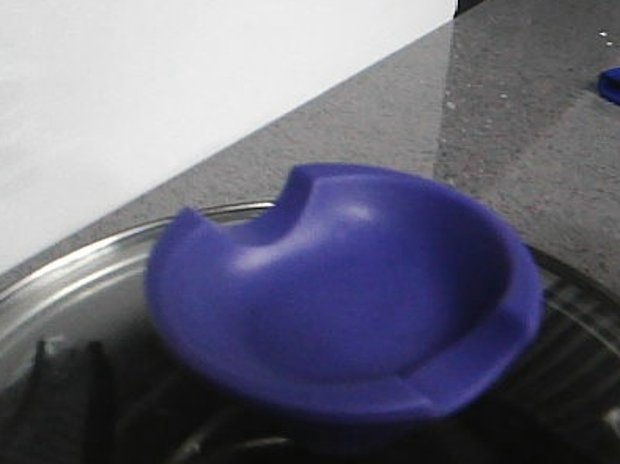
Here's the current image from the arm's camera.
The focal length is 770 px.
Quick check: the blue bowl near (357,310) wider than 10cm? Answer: No.
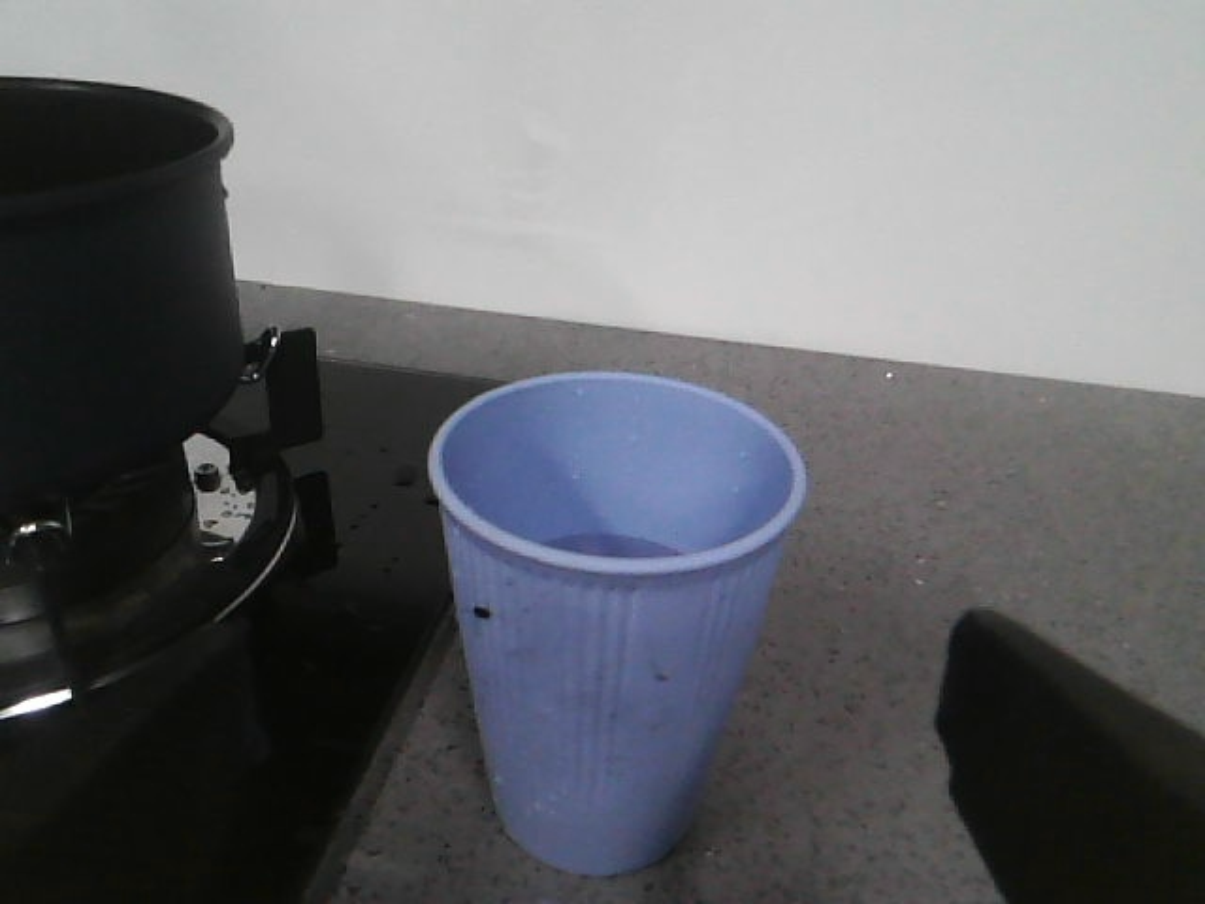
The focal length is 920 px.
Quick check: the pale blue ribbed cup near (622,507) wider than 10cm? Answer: No.
